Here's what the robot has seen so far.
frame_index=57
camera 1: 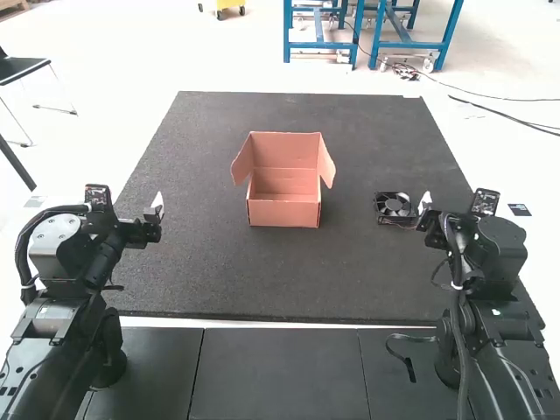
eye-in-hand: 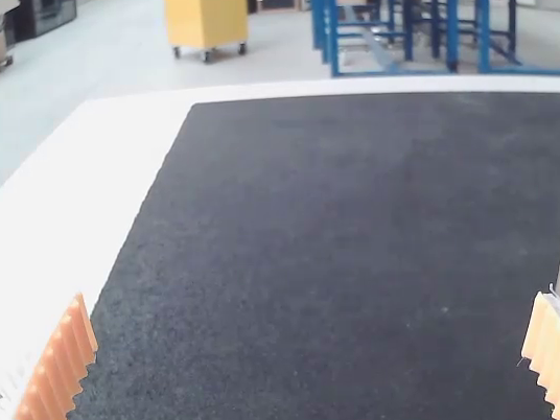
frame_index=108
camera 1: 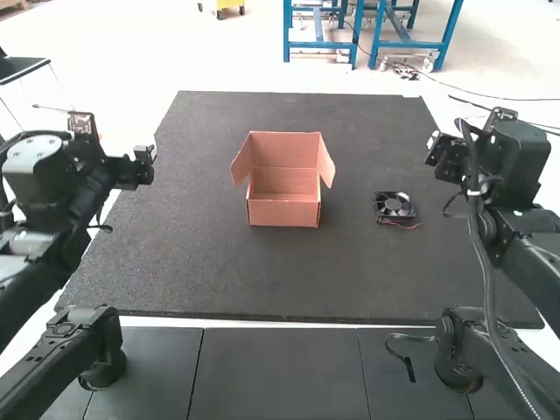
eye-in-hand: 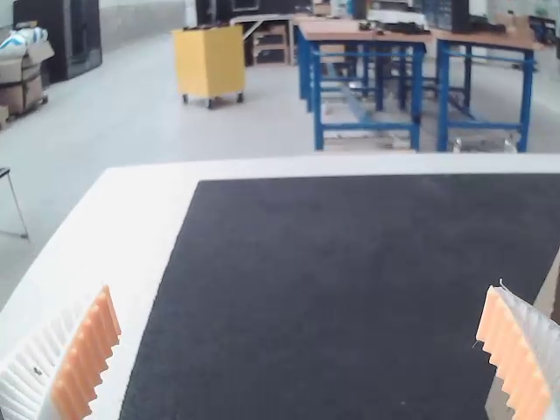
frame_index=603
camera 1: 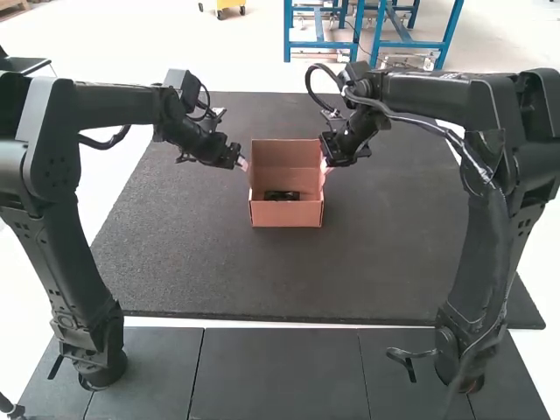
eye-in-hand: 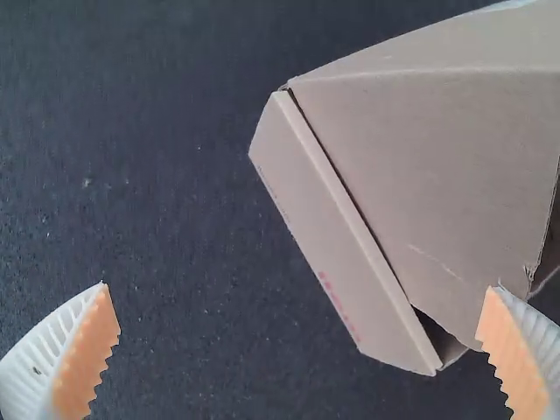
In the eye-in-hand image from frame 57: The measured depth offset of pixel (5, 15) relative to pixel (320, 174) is 457.1 cm.
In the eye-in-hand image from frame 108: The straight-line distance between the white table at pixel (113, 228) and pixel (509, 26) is 273.9 cm.
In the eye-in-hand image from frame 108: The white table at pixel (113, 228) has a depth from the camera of 78.9 cm.
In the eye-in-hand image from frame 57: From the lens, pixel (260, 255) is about 52.3 cm away.
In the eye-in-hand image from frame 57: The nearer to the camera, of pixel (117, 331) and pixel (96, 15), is pixel (117, 331).
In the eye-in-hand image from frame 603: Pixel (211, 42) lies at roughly 26.9 cm from the camera.
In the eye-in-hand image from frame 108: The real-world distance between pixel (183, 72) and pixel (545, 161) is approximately 365.5 cm.
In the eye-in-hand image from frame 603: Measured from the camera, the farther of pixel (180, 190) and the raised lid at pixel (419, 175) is pixel (180, 190).
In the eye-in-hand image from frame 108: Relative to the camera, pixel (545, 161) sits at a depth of 106.4 cm.
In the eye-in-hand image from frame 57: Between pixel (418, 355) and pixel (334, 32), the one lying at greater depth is pixel (334, 32).
